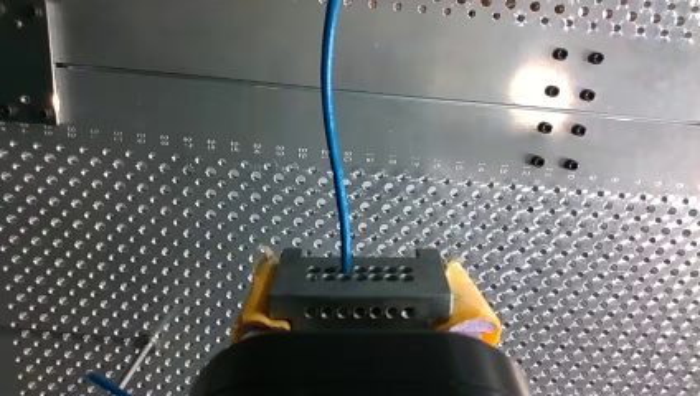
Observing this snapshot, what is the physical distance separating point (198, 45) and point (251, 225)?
0.525 ft

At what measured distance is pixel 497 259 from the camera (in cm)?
47.0

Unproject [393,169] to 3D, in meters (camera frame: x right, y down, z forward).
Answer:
(0.037, -0.038, 0.442)

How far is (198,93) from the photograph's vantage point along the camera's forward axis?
421 mm

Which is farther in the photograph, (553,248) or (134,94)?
(553,248)

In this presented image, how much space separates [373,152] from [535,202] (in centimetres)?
15.5

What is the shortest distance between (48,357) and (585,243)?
0.54 metres

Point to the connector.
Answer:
(360, 289)

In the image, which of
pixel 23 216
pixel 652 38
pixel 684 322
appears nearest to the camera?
pixel 652 38

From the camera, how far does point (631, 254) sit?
47.0 centimetres

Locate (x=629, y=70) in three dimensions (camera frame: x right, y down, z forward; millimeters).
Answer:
(232, -118, 417)

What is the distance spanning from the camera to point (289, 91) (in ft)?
1.38

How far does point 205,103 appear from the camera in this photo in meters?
0.42

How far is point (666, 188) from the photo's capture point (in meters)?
0.45

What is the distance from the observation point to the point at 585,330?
1.628 feet

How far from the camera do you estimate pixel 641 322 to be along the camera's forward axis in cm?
49.2

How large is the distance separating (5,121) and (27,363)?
246mm
